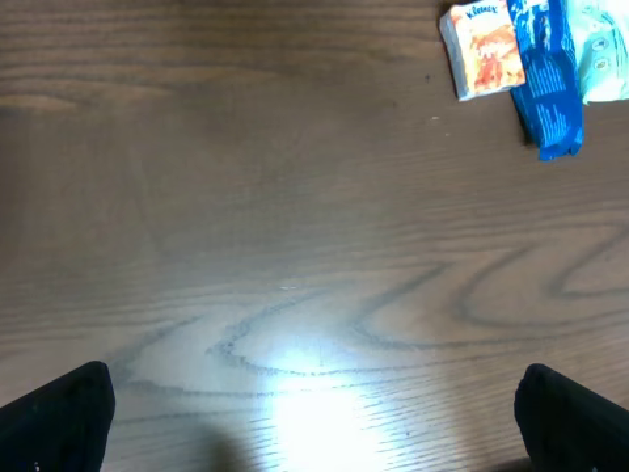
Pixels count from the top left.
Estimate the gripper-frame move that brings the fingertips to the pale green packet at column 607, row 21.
26.2 cm right / 8.0 cm up / 34.9 cm forward
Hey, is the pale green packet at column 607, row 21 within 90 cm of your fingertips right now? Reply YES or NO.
YES
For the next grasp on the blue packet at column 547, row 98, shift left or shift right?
right
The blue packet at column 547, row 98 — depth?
roughly 36.4 cm
